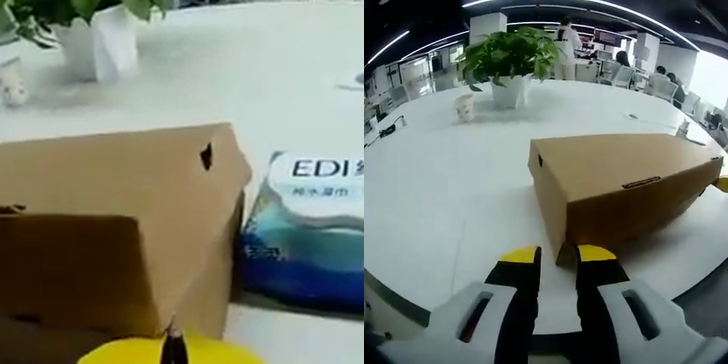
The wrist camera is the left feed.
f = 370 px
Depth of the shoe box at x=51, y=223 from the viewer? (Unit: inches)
4.0 inches
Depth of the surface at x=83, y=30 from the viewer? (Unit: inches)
23.2 inches
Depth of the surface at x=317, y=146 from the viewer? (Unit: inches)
13.8 inches
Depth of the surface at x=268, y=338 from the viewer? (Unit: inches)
8.1 inches
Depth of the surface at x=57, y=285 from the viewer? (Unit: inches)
4.3 inches
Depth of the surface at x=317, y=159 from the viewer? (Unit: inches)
9.0 inches
